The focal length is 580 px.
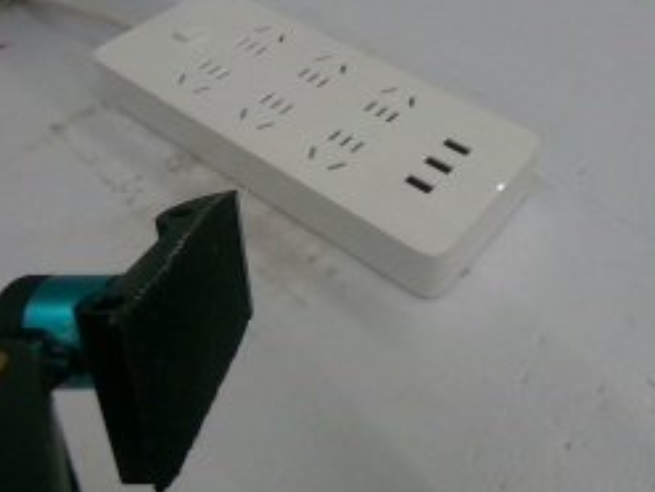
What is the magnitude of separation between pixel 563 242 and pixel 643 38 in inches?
7.19

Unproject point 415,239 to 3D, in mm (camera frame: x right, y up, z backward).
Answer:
(34, 2, -217)

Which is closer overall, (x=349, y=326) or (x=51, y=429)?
(x=51, y=429)

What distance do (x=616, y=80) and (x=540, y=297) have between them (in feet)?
0.539

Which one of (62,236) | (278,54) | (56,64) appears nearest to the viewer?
(62,236)

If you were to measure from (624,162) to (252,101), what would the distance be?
0.185 meters

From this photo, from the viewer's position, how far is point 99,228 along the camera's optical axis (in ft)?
0.897

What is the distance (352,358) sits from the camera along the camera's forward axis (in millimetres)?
221

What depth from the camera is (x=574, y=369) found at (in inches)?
8.18

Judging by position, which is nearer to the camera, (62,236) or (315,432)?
(315,432)

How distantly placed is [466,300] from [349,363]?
2.15 inches

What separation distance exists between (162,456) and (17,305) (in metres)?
0.030

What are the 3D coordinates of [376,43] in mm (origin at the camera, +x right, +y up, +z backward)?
(31, 122, -349)

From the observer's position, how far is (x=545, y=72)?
322 millimetres

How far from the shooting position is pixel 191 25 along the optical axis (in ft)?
1.042

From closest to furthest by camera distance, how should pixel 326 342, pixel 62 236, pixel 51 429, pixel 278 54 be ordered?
pixel 51 429 < pixel 326 342 < pixel 62 236 < pixel 278 54

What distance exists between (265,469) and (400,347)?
0.065 metres

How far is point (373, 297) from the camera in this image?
0.777 feet

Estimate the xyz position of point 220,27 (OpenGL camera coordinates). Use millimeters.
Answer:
(-54, 114, -314)

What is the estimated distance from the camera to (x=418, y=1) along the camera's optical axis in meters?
0.376

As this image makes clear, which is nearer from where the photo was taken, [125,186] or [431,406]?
[431,406]

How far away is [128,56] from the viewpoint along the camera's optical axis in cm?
30.3

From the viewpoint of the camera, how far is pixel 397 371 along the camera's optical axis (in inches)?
8.48
